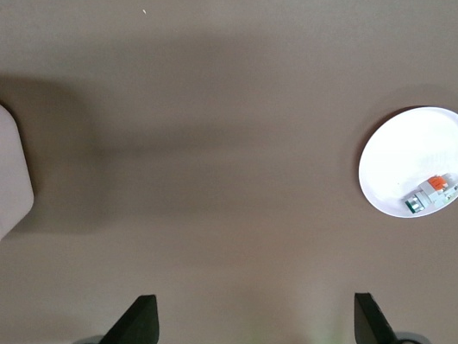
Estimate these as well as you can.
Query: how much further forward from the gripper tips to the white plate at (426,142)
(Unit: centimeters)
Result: 35.8 centimeters
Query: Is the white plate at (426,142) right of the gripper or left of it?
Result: right
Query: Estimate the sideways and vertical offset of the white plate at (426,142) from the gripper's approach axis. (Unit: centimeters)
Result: right: 24.3 centimeters / up: 7.5 centimeters
